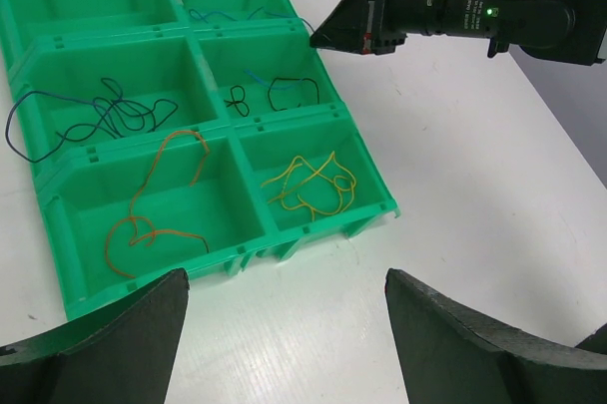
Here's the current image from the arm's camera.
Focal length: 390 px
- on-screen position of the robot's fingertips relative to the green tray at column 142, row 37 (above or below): below
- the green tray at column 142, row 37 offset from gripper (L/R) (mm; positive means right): -142
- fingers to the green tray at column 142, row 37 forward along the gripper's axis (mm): 302
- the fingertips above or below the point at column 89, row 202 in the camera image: below
